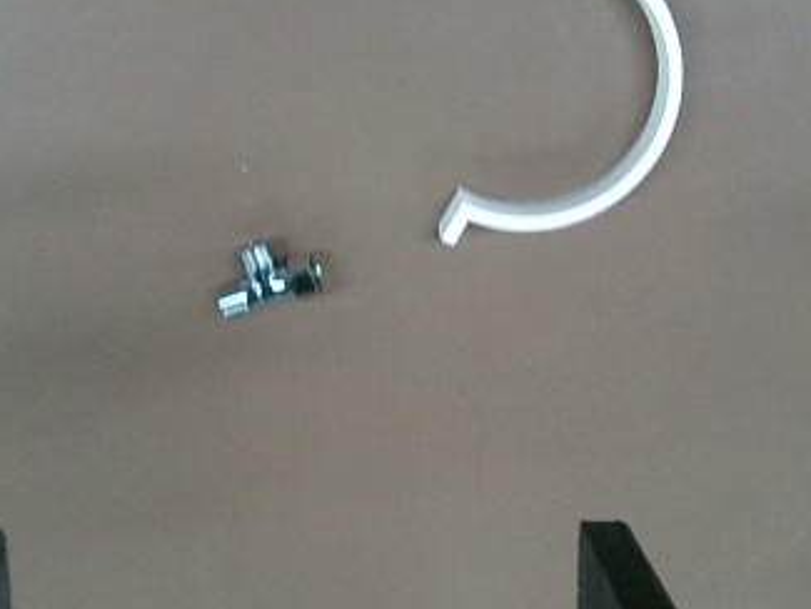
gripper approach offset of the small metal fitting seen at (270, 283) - 37.3 cm
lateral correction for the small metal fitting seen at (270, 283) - 4.0 cm to the left
